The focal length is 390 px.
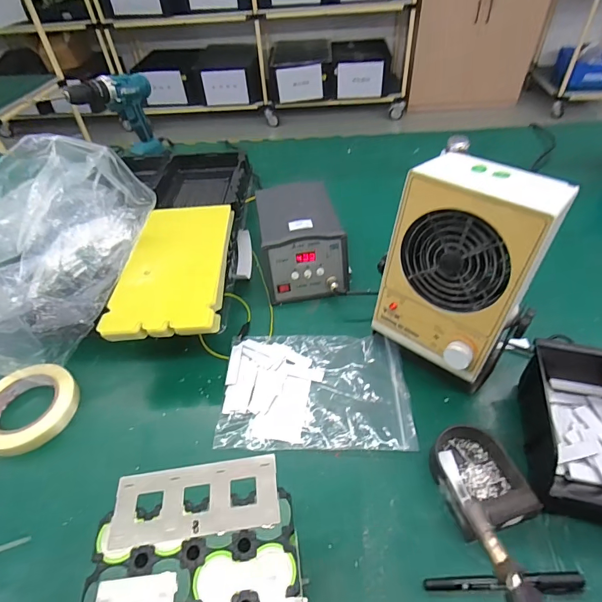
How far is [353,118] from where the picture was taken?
8.142 feet

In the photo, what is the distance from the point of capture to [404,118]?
247.7 centimetres

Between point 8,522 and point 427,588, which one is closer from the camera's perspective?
point 427,588

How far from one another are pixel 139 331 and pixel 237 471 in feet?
0.828

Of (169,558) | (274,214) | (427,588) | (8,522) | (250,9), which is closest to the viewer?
(169,558)

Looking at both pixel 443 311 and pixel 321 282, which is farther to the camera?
pixel 321 282

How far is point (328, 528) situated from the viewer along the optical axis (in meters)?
0.393

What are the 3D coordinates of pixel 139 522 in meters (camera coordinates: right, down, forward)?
(-0.116, 0.159, 0.280)

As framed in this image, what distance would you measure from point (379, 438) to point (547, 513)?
0.575 ft

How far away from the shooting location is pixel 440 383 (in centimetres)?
49.9

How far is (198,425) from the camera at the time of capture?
1.571 ft

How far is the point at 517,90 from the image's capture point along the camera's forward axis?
2.267 metres

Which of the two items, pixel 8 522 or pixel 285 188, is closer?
pixel 8 522

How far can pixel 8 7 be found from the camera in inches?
59.95

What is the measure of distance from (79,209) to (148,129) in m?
0.442

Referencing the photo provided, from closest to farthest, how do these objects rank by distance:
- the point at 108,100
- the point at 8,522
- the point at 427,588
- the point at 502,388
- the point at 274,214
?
the point at 427,588 → the point at 8,522 → the point at 502,388 → the point at 274,214 → the point at 108,100

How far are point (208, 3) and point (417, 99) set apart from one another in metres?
1.321

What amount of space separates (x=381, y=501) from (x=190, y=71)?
279.5 cm

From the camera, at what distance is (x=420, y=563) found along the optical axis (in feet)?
1.204

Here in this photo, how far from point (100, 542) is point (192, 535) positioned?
2.51 inches

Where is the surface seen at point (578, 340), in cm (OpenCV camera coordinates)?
(39.3, 5.6, 55.2)

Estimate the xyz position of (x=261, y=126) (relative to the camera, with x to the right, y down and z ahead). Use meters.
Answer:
(-0.251, -1.120, 2.502)

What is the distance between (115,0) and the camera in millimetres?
2112
